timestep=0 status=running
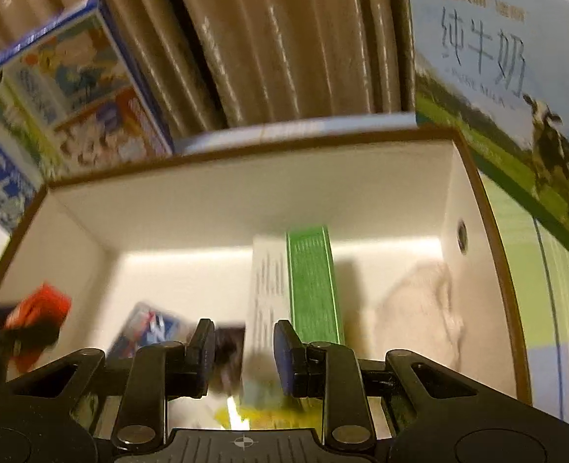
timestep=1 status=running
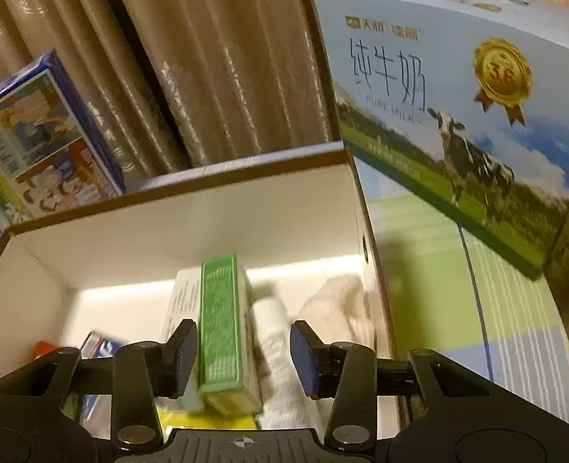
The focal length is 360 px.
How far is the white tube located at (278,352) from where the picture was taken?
The depth of the white tube located at (278,352) is 25 centimetres.
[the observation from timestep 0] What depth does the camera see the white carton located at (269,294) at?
The white carton located at (269,294) sits 24 centimetres from the camera.
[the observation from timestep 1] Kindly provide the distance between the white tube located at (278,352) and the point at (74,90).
The point at (74,90) lies at a distance from the white tube located at (278,352) of about 39 centimetres.
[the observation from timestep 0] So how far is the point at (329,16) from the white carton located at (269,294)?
As the crow flies, the point at (329,16) to the white carton located at (269,294) is 118 centimetres.
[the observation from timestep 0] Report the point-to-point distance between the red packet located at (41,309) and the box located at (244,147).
The estimated distance from the box located at (244,147) to the red packet located at (41,309) is 17 centimetres.
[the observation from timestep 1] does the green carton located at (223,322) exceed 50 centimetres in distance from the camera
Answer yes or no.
no
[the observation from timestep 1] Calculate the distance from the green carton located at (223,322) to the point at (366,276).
The straight-line distance between the green carton located at (223,322) and the point at (366,276) is 11 centimetres.
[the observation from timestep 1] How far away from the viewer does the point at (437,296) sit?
The point at (437,296) has a depth from the camera of 29 centimetres.
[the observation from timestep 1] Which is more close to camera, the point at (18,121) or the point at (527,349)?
When the point at (18,121) and the point at (527,349) are compared by distance to the camera, the closer is the point at (527,349).
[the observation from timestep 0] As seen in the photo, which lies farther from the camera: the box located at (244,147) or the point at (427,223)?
Of the box located at (244,147) and the point at (427,223), the one with the larger depth is the point at (427,223).
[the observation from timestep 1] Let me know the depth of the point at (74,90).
The point at (74,90) appears at a camera distance of 38 centimetres.
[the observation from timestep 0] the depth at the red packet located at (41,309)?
The camera sees the red packet located at (41,309) at a depth of 19 centimetres.
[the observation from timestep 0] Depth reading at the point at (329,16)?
The point at (329,16) sits 110 centimetres from the camera.
